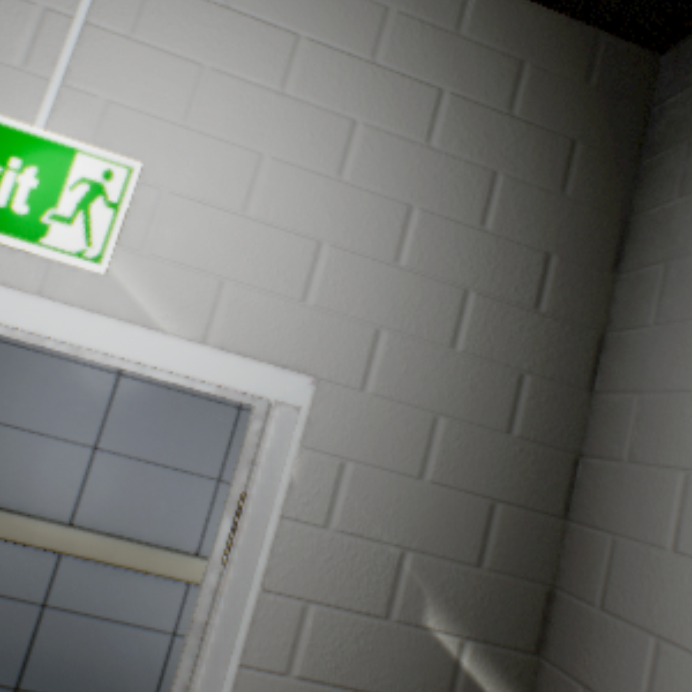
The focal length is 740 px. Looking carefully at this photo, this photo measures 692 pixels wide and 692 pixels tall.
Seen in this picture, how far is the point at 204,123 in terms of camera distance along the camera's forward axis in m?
1.77

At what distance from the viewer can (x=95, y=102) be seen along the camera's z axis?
171 cm

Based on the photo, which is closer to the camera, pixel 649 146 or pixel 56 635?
pixel 649 146

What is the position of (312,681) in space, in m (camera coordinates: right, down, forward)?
(-0.08, 0.76, 1.75)

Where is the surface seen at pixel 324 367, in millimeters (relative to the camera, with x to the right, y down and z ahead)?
(-54, 48, 1799)

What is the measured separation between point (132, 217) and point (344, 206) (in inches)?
20.3

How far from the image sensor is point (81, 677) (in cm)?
464

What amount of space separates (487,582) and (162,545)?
338 cm

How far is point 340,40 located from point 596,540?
139 centimetres

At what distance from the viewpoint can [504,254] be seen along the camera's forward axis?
6.35 feet

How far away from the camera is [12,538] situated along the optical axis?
453cm

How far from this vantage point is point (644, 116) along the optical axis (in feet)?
6.79

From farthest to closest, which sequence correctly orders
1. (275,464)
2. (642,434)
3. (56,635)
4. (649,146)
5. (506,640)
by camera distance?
1. (56,635)
2. (649,146)
3. (506,640)
4. (642,434)
5. (275,464)

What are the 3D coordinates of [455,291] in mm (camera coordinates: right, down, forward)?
(281, -144, 1895)

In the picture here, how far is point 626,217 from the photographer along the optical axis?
2031 mm

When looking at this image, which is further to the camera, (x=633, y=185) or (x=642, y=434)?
(x=633, y=185)

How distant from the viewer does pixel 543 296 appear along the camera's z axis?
195cm

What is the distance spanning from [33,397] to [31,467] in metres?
0.43

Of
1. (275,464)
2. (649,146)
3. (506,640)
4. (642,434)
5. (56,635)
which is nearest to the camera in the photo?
(275,464)

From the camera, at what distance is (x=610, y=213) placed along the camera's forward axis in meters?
2.02

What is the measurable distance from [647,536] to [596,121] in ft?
3.66

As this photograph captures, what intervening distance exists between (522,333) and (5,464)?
12.4 ft

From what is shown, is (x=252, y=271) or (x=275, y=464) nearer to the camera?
(x=275, y=464)
